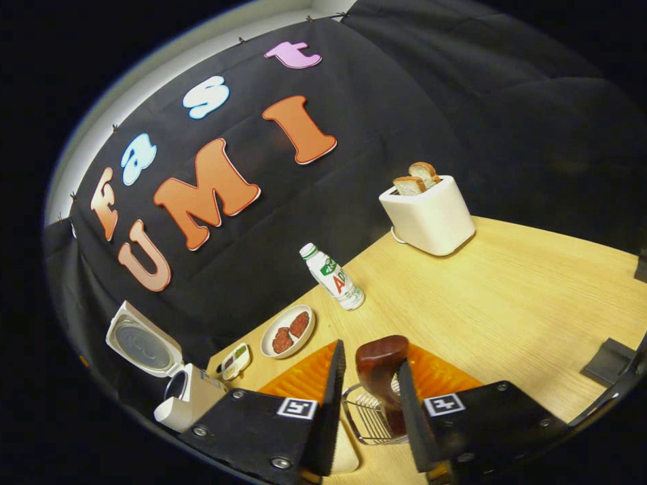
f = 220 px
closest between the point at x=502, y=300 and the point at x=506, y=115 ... the point at x=502, y=300
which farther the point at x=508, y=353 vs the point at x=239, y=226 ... the point at x=239, y=226
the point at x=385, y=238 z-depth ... 66.4 centimetres
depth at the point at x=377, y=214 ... 76.0 centimetres
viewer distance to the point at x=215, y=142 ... 62.3 centimetres
